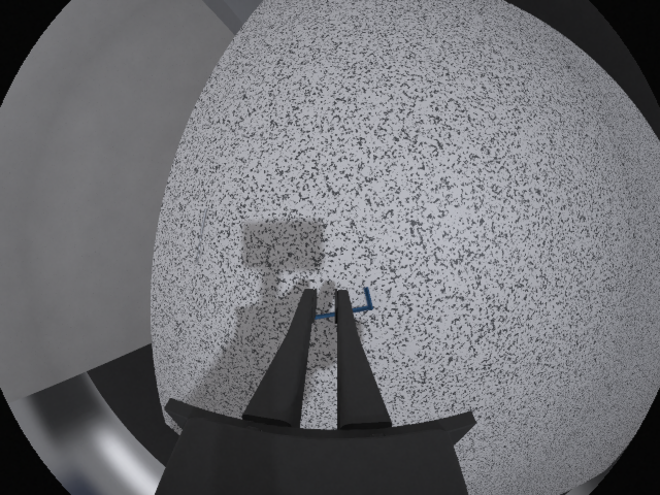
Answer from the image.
The distance of the surface at column 108, row 231 from the hex key located at column 357, row 309 is about 21.0 in.
From the viewpoint of this photo, the surface at column 474, row 252 is 6.1 in away.
The camera sees the hex key located at column 357, row 309 at a depth of 6.9 in.
In this image, the depth of the surface at column 108, row 231 is roughly 12.5 in.
Weighing the surface at column 510, row 223 against the surface at column 113, row 238 for camera distance, the nearer is the surface at column 510, row 223.
The depth of the surface at column 358, row 151 is 6.7 in.
When the surface at column 476, row 142 and the surface at column 255, row 97 are compared by camera distance, the farther is the surface at column 255, row 97.
